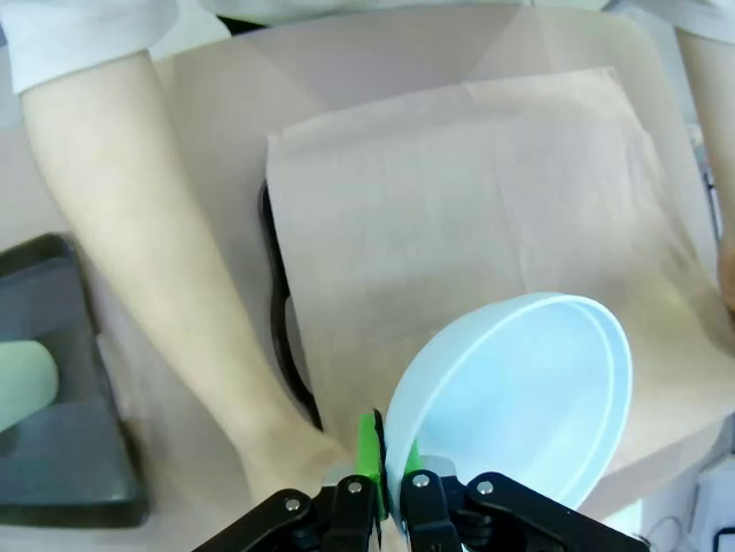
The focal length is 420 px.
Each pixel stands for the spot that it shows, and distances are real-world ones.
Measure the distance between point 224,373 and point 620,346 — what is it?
0.197 meters

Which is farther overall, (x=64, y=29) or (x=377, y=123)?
(x=377, y=123)

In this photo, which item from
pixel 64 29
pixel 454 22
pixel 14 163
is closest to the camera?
pixel 64 29

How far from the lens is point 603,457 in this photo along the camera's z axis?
15.7cm

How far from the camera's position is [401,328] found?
0.321 meters

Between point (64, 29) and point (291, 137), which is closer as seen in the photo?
point (64, 29)

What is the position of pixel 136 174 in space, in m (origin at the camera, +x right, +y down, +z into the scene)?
(-0.116, -0.057, 0.190)

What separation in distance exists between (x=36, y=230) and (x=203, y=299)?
23.4 centimetres

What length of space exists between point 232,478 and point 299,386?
111 millimetres

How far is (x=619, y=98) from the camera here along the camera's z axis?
1.258 ft

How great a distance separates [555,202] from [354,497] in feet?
1.092

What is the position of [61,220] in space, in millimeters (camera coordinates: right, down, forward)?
(-267, -58, 303)

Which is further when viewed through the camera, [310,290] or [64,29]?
[310,290]

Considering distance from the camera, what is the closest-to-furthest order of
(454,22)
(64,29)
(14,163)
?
(64,29)
(14,163)
(454,22)

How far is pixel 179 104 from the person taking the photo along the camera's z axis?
1.062 feet

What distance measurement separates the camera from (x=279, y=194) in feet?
1.050

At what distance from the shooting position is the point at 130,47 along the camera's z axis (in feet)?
0.576

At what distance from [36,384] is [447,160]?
404 mm

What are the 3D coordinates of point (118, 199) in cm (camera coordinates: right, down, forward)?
(-12.4, -4.4, 18.7)

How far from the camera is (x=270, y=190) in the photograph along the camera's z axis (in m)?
0.323

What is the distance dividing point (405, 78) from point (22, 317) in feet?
1.400

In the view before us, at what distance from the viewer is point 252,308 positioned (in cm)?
33.8

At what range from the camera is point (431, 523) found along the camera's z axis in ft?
0.260
